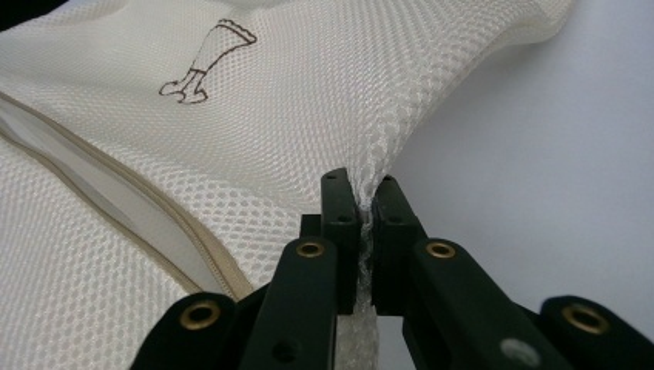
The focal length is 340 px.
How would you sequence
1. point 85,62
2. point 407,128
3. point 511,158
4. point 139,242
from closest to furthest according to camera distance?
point 407,128, point 139,242, point 511,158, point 85,62

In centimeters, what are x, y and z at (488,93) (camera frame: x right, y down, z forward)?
(9.9, -5.6, 20.4)

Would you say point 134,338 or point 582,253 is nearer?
point 134,338

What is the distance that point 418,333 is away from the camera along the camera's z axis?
0.225ft

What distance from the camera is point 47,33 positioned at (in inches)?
10.94

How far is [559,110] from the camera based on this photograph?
18.7 centimetres

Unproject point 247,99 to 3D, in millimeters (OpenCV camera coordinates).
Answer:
(-47, -50, 198)

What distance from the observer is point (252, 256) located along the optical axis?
100mm

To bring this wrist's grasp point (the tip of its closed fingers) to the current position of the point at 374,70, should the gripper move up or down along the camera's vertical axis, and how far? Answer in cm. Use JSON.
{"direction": "up", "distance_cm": 6.2}

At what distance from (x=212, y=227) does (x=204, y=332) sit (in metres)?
0.06

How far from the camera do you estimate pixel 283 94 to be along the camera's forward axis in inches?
7.43

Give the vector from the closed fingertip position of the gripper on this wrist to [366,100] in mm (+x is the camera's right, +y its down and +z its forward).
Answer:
(10, -45, 43)

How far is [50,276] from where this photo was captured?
141mm

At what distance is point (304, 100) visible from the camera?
0.589ft

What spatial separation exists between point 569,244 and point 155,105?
240mm

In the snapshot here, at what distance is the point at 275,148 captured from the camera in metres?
0.17

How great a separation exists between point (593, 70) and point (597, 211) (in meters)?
0.10

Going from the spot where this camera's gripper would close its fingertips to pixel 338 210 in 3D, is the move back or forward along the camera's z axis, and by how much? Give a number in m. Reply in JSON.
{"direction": "back", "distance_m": 0.029}

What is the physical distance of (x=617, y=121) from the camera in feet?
0.58

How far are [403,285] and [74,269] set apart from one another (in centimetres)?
13.6

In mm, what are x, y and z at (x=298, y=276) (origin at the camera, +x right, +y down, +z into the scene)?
(-5, 17, 63)

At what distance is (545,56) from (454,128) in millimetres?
82

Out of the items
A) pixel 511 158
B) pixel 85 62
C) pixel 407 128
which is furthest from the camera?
pixel 85 62

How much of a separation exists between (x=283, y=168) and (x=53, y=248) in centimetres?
11.0

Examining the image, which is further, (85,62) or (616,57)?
(85,62)

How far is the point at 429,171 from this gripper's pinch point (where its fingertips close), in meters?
0.09
